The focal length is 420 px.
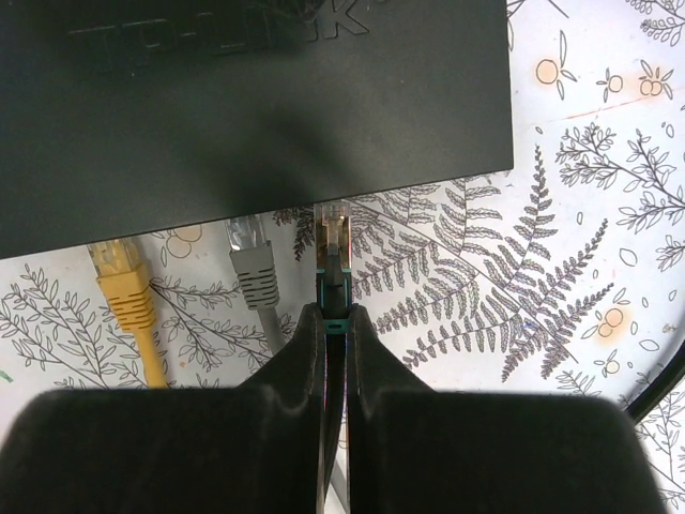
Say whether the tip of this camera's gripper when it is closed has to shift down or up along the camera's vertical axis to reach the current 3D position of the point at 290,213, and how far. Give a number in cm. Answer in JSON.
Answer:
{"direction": "up", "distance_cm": 3.6}

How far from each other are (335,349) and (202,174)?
6.5 cm

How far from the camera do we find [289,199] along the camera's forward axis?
0.125 metres

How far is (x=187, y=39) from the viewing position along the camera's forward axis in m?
0.110

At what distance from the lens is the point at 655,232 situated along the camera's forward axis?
0.561ft

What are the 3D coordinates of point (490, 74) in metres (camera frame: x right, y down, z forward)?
(0.043, -0.055, 0.122)

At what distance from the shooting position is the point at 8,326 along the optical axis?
15.0cm

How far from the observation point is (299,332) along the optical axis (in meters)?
0.114

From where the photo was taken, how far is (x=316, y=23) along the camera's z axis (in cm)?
11.3

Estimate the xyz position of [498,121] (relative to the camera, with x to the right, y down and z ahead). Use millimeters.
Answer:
(47, -42, 126)

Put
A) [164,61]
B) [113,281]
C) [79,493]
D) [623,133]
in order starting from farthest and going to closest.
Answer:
[623,133], [113,281], [164,61], [79,493]

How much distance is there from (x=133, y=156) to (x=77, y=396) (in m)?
0.098

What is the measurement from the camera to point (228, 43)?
112 mm

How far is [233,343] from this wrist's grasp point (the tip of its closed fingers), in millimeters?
44

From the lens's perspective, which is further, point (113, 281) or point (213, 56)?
point (113, 281)

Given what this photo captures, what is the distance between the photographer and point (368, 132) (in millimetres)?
122

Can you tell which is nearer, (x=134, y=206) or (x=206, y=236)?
(x=134, y=206)

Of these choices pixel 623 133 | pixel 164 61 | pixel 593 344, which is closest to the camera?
pixel 164 61

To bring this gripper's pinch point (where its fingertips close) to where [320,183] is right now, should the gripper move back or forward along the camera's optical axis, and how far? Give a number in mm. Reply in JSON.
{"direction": "back", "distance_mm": 25}

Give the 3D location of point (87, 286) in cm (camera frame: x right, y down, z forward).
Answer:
(-9.2, 0.9, 14.9)

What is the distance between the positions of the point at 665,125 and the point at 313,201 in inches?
5.54

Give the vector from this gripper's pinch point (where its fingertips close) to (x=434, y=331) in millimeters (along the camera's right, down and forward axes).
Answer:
(38, 9, 22)

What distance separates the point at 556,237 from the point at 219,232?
130 mm

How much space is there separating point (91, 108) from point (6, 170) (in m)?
0.029

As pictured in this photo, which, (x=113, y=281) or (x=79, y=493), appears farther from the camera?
(x=113, y=281)

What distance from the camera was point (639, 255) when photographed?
6.81 inches

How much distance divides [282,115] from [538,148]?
98 mm
